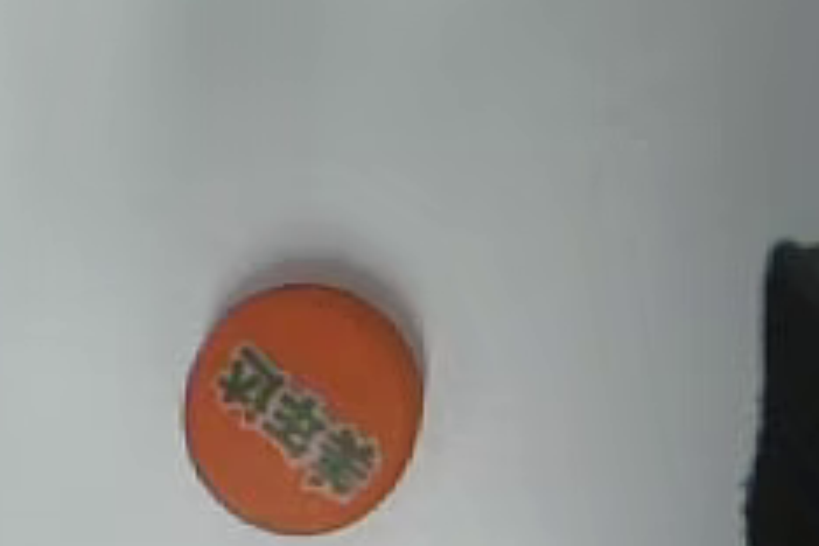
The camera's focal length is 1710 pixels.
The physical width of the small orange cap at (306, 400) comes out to 2.7 centimeters.
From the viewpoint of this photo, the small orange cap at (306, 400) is 19.8 centimeters away.
